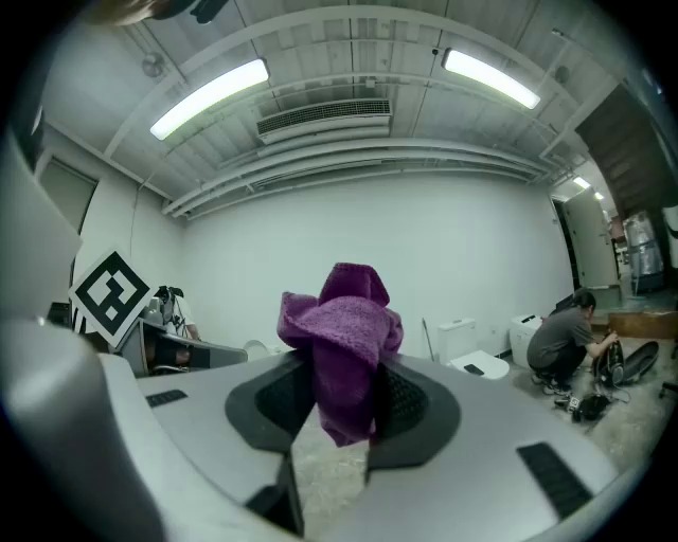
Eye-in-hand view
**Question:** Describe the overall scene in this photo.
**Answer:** A wide fisheye view shows a gripper holding a bunched purple cloth in a white-walled room with exposed pipes and bright ceiling lights. A black and white square marker is on the left, and a toilet stands near the far wall. On the right, someone in a dark top is busy with items on the floor near an open doorway.

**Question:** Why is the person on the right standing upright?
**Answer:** The person on the right is not standing upright but crouching close to the floor.

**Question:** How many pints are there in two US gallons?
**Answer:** 16 pints

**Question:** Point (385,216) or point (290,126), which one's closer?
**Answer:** point (290,126)

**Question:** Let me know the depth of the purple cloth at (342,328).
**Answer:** 0.08 m

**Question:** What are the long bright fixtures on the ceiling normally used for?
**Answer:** They are normally used to light up a room.

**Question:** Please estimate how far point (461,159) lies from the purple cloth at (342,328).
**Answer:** 2.67 m

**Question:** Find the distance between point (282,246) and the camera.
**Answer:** 1.94 m

